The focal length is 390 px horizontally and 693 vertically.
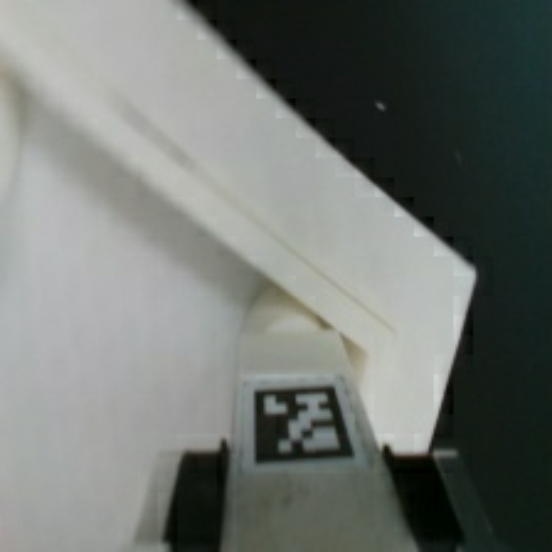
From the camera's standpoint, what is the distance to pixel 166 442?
5.74 inches

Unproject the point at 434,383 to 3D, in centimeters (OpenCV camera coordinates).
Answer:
(5.0, 2.0, 12.6)

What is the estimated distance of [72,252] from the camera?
0.14 meters

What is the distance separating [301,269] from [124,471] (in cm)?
8.2

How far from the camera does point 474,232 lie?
6.07 inches

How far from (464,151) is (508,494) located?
3.40 inches

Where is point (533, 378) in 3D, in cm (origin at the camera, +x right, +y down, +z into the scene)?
(10.6, 2.5, 16.4)

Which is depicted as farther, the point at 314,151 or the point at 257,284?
the point at 257,284

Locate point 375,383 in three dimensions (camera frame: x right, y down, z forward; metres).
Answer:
(0.031, 0.020, 0.124)

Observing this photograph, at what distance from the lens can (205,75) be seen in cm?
10.8

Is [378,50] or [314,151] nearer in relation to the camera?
[314,151]

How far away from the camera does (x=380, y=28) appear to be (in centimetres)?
14.2

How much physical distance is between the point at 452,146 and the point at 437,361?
0.05 m

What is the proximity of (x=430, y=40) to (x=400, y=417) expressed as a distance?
0.08 meters

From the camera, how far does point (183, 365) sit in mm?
143

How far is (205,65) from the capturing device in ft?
0.35

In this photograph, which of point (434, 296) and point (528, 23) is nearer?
point (434, 296)

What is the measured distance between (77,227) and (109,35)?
0.154 ft

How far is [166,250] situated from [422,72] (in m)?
0.10

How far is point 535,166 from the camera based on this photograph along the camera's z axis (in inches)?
6.06

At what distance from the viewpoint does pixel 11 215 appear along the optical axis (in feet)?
0.43
